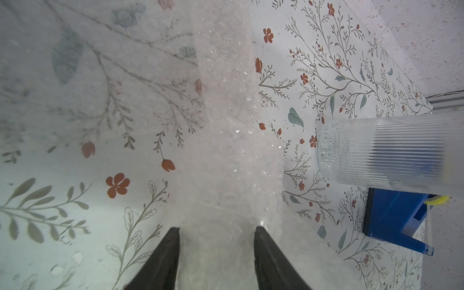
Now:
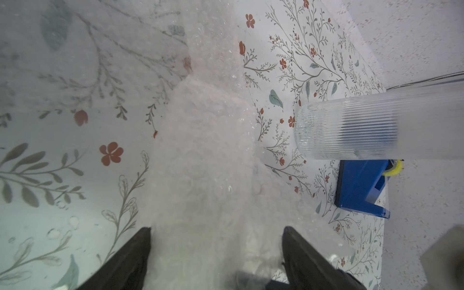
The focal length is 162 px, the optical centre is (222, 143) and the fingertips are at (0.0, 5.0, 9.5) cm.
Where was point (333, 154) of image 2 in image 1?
[362, 180]
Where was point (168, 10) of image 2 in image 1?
[180, 32]
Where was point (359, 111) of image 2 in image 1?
[395, 133]
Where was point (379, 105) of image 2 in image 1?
[419, 128]
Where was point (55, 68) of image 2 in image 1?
[65, 101]
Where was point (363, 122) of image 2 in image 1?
[399, 147]
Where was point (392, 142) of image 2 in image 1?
[436, 174]
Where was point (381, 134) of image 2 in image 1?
[422, 163]
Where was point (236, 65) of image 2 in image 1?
[252, 86]
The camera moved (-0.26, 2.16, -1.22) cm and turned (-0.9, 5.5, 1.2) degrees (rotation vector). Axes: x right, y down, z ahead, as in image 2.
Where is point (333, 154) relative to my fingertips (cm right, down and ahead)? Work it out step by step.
Match in image 1: (362, 180)
Lens distortion: small
With the camera's turn undone = (362, 180) rotated by (0.9, -5.5, -1.2) degrees = (337, 172)
Shift in y = 172 - 154 = 18 px
Pixels from centre = 172 - 143 = 29 px
Depth = (focal length · move down - pixels from centre · move ahead) / shift = (162 · 2.16 - 29 · (-1.22)) / 18 = (349.92 - (-35.38)) / 18 = 385.3 / 18 = 21.4 cm
Right of the camera ≈ 14.8 cm
Down from the camera ≈ 1.3 cm
Offset = (right, down, depth) - fingertips = (14.8, 1.3, 21.4) - (0.0, 5.0, 9.5) = (14.8, -3.7, 11.9) cm
Between the fingers? no
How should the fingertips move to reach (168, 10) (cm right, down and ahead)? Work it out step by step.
Match in image 1: (180, 32)
Lens distortion: small, but non-square pixels can throw off triangulation
Depth ≈ 14.5 cm
Right of the camera ≈ -4.8 cm
Down from the camera ≈ -11.2 cm
Offset = (right, down, depth) - fingertips = (-4.8, -11.2, 14.5) - (0.0, 5.0, 9.5) = (-4.8, -16.2, 5.0) cm
Between the fingers? no
